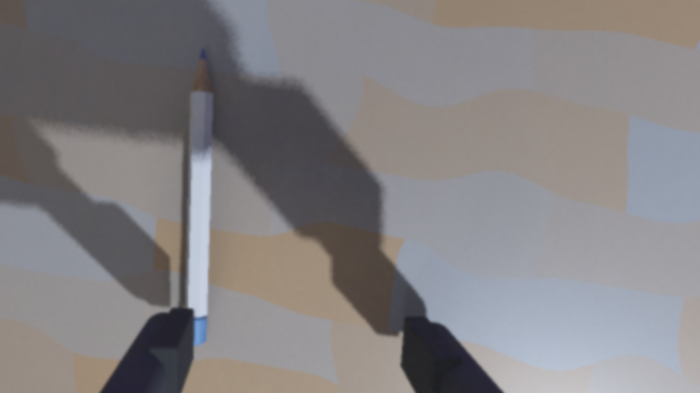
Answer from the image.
Query: Which horizontal and vertical shift centers the end effector on the pencil @ (198, 198)? Answer in a sentence.
Result: Move the gripper 3.1 centimeters left and 4.0 centimeters up.
Query: How much more forward travel do the fingers need to be level with the pencil @ (198, 198)? Answer in a sentence.
Result: The pencil @ (198, 198) is 1.4 centimeters ahead.
